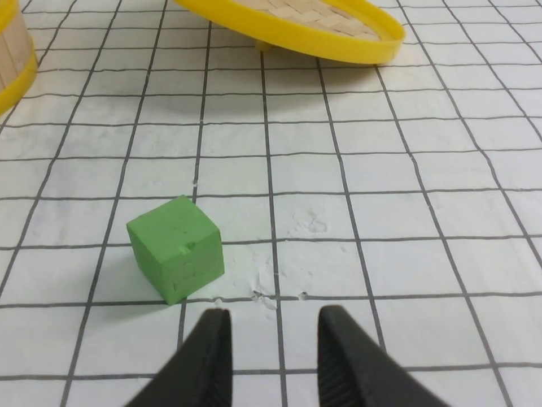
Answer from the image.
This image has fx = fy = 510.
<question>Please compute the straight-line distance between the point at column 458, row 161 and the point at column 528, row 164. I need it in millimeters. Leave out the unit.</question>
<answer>47</answer>
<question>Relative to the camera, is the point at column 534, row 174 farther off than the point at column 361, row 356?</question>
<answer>Yes.</answer>
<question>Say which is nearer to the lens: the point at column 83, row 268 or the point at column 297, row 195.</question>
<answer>point at column 83, row 268</answer>
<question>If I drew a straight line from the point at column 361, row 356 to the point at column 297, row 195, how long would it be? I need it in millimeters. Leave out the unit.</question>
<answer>239</answer>
